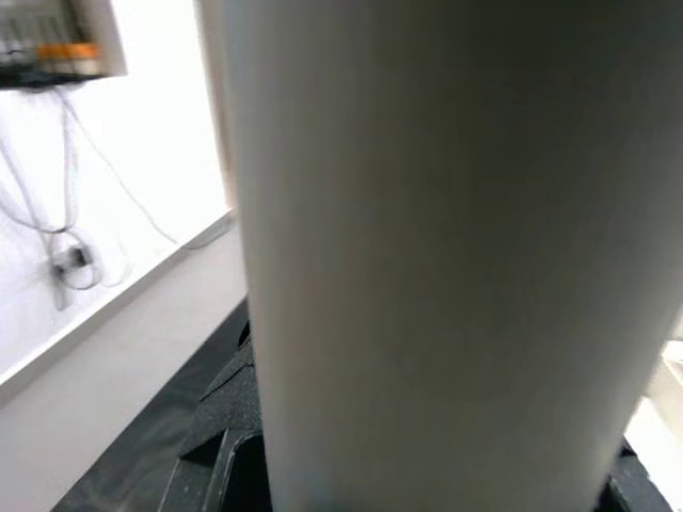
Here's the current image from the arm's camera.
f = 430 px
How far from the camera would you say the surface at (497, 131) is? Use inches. 1.5 in
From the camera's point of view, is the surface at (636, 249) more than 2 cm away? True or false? True
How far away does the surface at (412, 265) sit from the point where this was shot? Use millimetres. 43 mm
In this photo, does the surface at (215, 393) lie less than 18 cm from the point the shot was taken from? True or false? True
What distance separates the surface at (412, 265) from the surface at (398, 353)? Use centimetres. 1.1 cm
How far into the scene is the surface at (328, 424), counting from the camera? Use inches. 2.1 in
